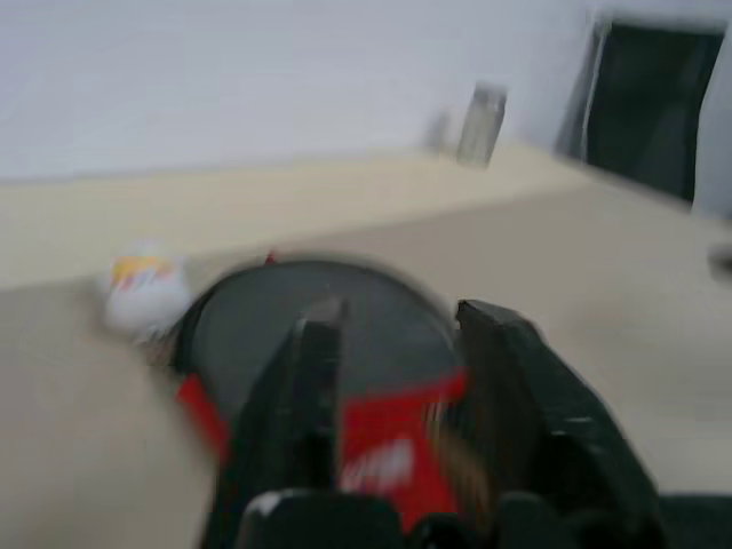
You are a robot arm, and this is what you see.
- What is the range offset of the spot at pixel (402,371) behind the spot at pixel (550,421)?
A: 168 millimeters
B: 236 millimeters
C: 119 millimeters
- B
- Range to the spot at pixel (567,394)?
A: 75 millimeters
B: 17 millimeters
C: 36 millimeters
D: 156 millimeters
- A
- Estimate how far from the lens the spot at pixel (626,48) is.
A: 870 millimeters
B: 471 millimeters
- A
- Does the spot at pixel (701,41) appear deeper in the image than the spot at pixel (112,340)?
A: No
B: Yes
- B
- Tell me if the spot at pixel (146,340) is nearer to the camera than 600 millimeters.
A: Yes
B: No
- A
